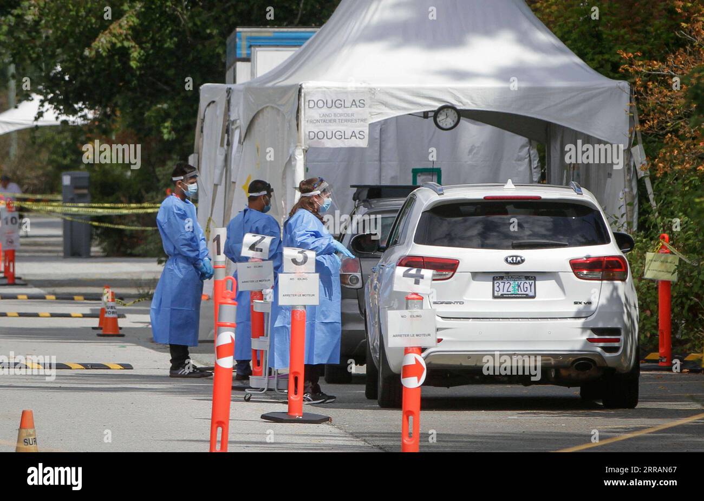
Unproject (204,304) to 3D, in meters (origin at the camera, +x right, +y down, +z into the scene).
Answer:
(-1.81, 0.67, 17.92)

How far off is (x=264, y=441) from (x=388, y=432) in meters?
0.96

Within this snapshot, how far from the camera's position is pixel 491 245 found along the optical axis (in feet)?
35.5

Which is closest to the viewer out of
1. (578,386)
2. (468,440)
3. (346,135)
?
(468,440)

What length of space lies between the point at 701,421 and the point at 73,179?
27147mm

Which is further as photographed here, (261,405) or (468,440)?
(261,405)

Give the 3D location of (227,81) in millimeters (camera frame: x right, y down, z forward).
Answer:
(-1739, -2368, 20391)

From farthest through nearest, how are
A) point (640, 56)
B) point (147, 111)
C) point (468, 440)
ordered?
point (147, 111) → point (640, 56) → point (468, 440)

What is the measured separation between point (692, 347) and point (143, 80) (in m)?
14.6

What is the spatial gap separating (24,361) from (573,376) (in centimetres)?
633

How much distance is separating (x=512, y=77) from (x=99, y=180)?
24.6 meters

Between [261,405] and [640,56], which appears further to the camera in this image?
[640,56]

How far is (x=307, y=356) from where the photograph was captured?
38.5 ft

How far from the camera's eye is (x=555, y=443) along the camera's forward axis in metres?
9.53

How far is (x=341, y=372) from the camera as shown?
45.1 ft

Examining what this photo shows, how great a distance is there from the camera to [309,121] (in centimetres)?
1495

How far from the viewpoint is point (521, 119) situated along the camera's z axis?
19.9 m

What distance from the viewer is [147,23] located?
87.1ft

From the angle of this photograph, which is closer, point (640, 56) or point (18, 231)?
point (640, 56)

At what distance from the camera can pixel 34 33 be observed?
28.1m

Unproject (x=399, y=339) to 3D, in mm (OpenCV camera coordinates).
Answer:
(271, 500, 8227)

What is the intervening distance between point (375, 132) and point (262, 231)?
8.89 metres

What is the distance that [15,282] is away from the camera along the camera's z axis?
27.0m
